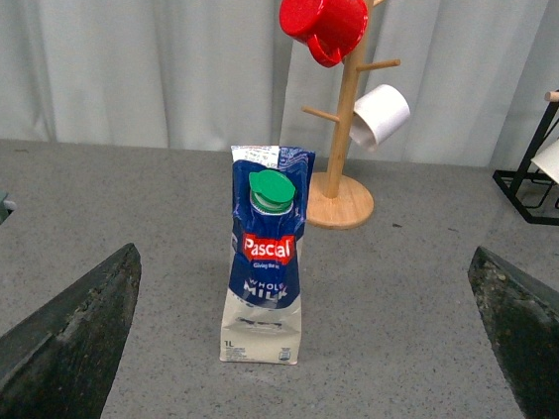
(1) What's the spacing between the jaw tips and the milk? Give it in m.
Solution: Approx. 0.185 m
